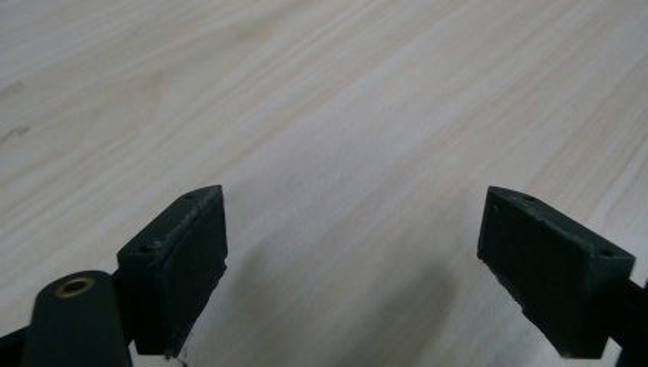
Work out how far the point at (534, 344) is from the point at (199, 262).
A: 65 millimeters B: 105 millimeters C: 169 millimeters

B

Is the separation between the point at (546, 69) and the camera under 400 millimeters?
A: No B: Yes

B

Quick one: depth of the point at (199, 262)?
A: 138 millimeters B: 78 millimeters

B

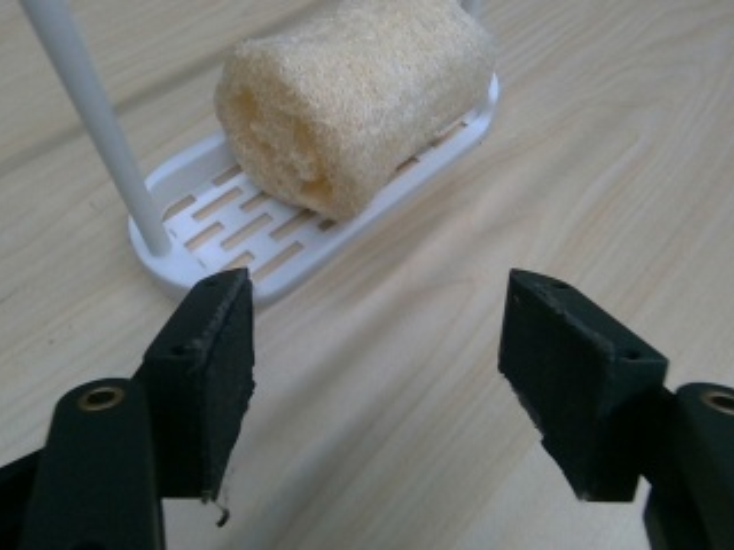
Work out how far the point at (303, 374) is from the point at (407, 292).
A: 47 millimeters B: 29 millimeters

A

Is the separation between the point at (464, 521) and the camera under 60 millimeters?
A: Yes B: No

B

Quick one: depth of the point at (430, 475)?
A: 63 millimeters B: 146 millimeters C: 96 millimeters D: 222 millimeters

B

